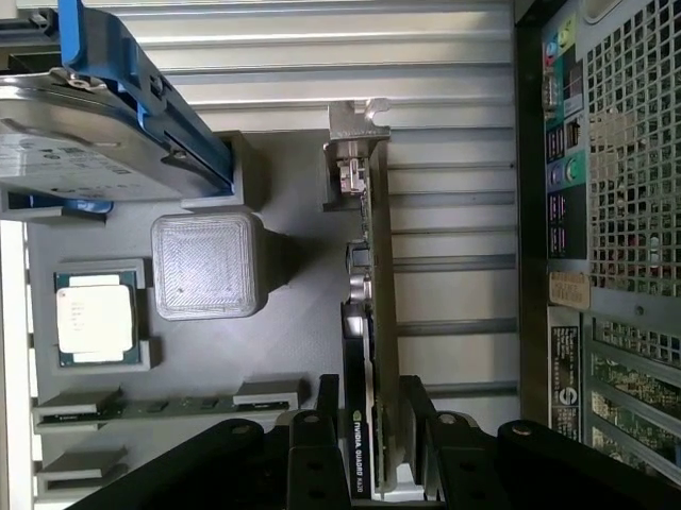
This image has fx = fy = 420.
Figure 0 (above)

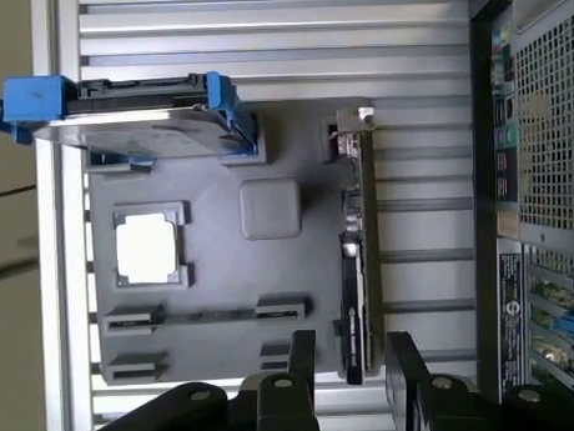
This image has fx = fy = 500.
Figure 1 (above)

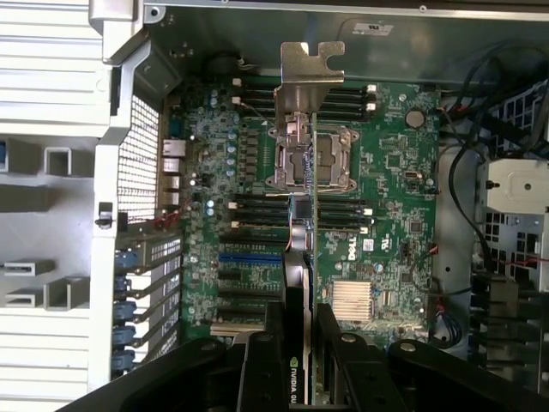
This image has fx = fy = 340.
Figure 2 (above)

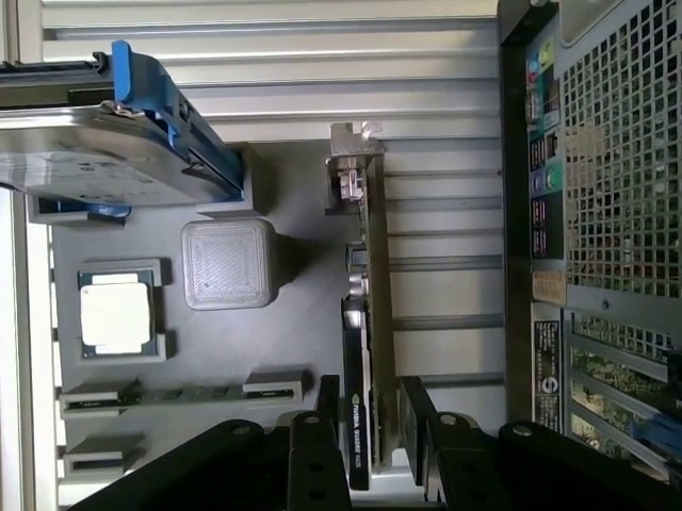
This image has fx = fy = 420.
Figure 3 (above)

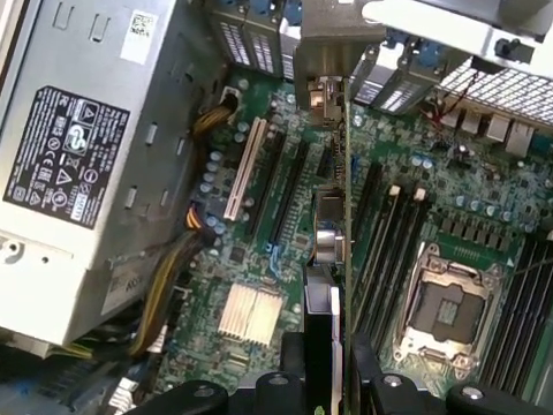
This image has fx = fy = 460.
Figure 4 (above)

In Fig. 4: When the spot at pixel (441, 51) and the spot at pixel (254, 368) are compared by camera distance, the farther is the spot at pixel (254, 368).
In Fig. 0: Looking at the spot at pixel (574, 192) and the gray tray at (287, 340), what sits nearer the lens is the spot at pixel (574, 192).
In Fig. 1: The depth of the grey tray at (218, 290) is 38.0 centimeters.
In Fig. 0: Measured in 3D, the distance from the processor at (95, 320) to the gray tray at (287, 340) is 10.9 centimeters.
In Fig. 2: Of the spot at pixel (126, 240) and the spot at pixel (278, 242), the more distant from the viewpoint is the spot at pixel (278, 242).
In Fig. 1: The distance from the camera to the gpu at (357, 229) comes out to 30.0 centimeters.
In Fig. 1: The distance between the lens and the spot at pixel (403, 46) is 36.8 centimeters.
